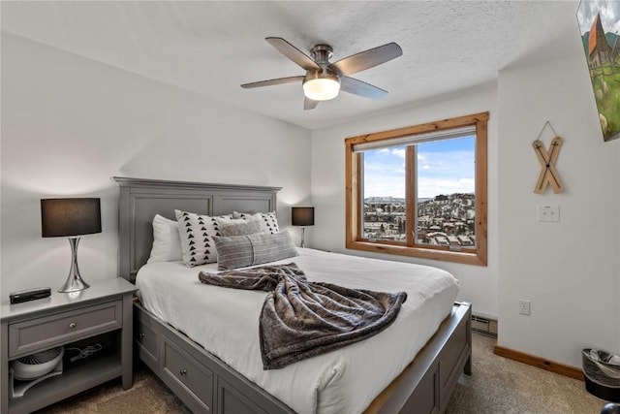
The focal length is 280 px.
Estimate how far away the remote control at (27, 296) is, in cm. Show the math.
Edge pixels: (9, 299), (51, 292)
Actual size parallel to the image plane ≈ 27.1 cm
Apparent size = √((51 - 9)² + (299 - 292)²) = 43 px
Depth = focal length × actual size / apparent size = 280 × 27.1 / 43 = 176.5 cm
